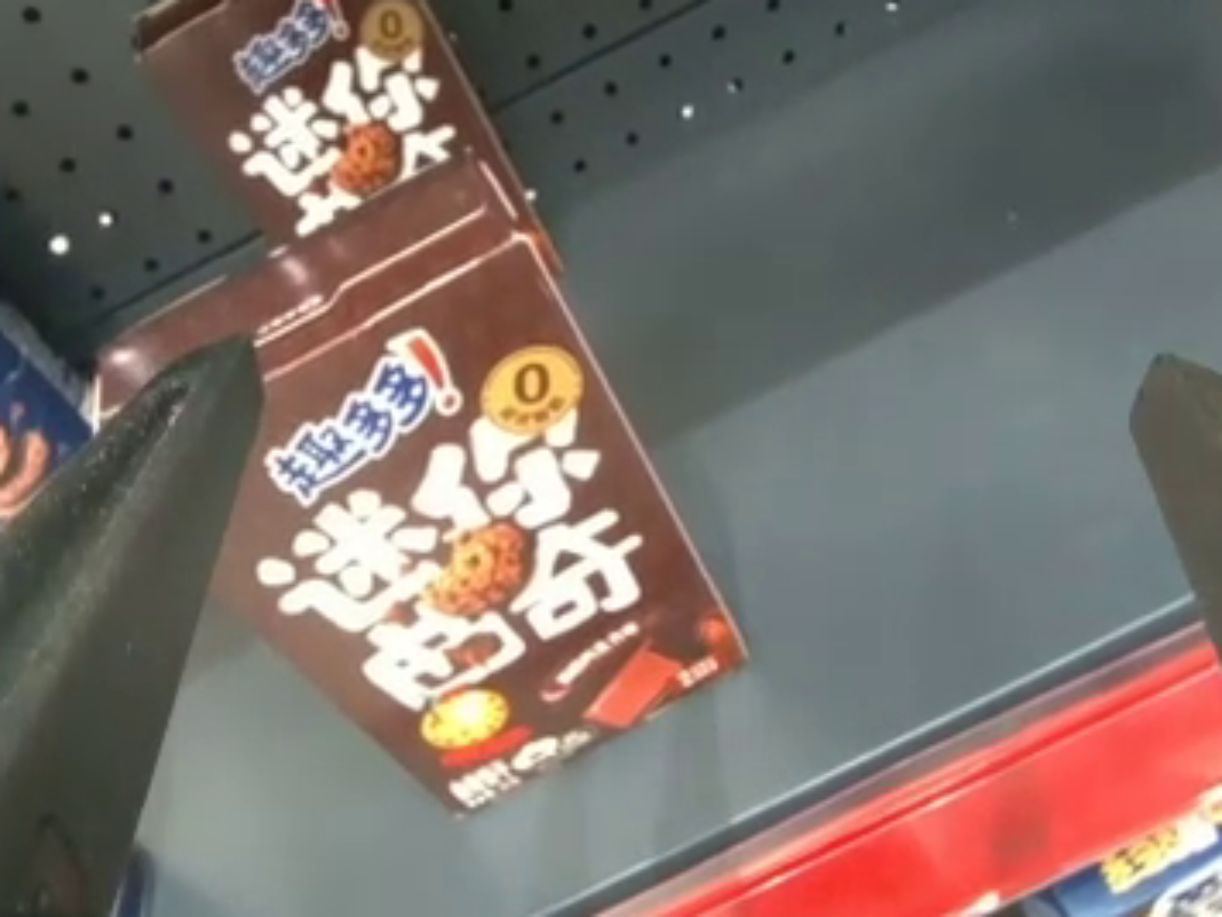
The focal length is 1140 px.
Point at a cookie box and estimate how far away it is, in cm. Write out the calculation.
Location: (489, 554)
Endpoints: (234, 603), (615, 405)
Size in pixels = √((615 - 234)² + (603 - 405)²) = 429 px
Real size ≈ 9.1 cm
Distance from the camera = focal length · real size / size in pixels = 1140 · 9.1 / 429 = 24.2 cm
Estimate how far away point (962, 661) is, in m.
0.294
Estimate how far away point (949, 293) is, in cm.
38.2
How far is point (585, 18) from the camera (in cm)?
44.7
